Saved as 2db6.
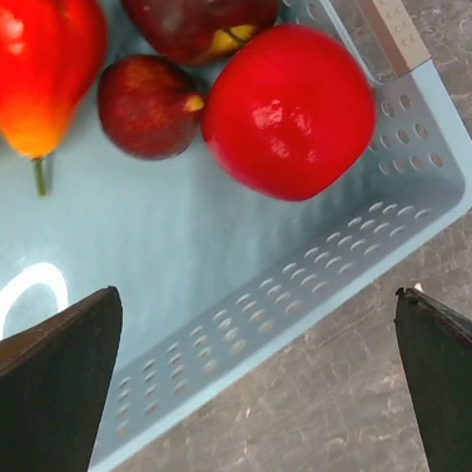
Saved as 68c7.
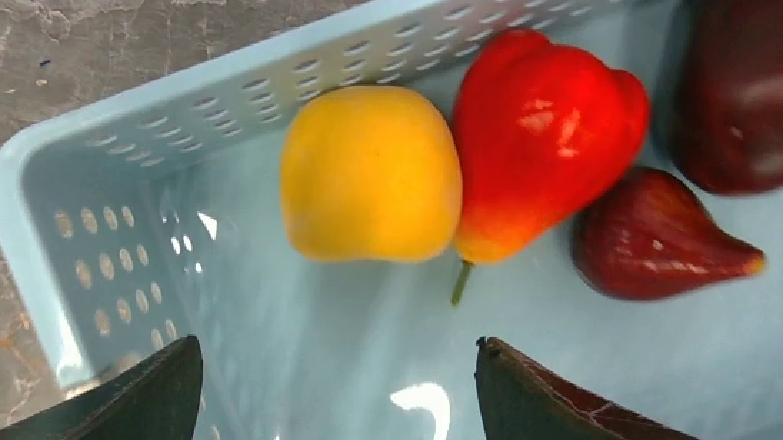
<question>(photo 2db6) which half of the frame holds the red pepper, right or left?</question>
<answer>Left</answer>
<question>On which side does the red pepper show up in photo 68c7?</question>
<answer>Right</answer>
